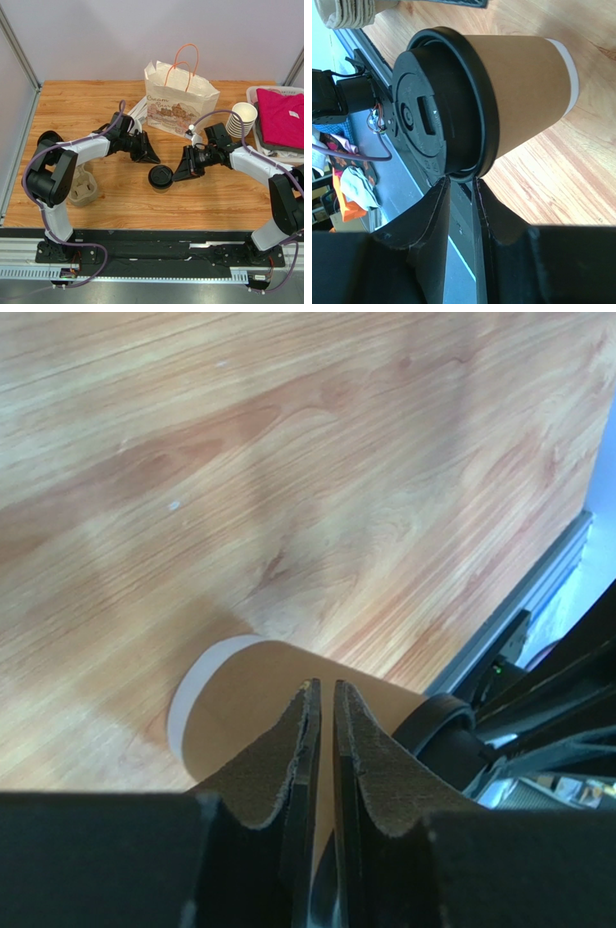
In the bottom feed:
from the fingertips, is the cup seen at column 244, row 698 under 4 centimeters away Nope
